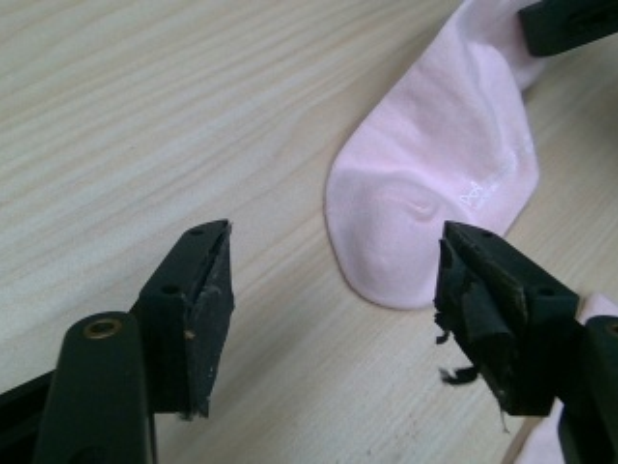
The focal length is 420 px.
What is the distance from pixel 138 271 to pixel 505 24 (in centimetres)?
18.6

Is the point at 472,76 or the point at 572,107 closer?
the point at 472,76

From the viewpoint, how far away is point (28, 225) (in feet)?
0.455

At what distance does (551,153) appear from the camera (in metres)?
0.223

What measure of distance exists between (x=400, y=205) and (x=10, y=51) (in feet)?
0.547

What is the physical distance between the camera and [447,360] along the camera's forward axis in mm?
161

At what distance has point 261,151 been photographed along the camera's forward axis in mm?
175

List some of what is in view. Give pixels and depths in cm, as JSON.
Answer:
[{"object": "pink sock", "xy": [439, 184], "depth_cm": 18.4}]

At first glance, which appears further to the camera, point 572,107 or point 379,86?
point 572,107

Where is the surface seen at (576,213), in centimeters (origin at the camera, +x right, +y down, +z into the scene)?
(13.3, -0.9, 21.0)

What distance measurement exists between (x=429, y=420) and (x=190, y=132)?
0.143m

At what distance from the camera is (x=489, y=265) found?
0.270 feet

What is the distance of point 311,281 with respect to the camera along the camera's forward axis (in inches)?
6.24

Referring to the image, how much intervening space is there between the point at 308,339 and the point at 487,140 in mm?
113

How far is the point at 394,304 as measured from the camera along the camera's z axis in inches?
6.41

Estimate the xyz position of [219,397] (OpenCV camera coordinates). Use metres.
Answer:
(-0.029, 0.053, 0.135)

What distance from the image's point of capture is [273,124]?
182mm

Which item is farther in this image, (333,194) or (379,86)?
(379,86)
